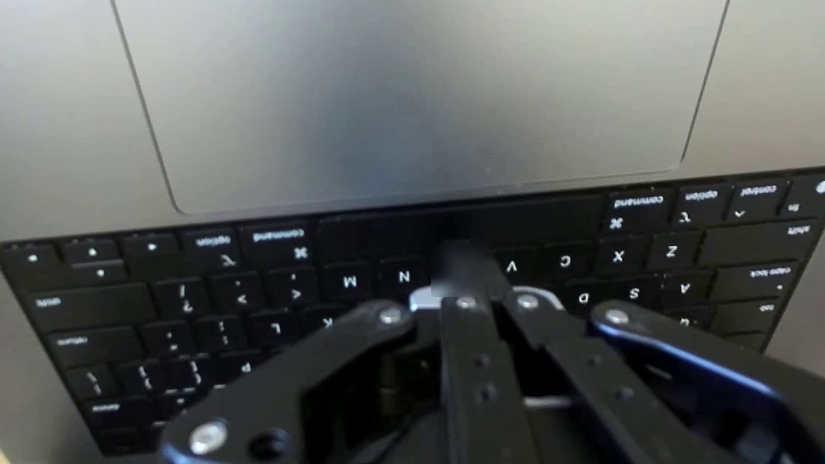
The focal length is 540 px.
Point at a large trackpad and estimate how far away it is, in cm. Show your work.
Pixel: (358, 75)
Edge pixels: (140, 83), (704, 76)
Span in the image = √((704 - 140)² + (83 - 76)²) = 564 px
Physical span ≈ 15.9 cm
Distance = focal length · physical span / span in the image = 540 · 15.9 / 564 = 15.2 cm
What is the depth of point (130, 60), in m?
0.143
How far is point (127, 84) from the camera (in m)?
0.146
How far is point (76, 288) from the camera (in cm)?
18.2
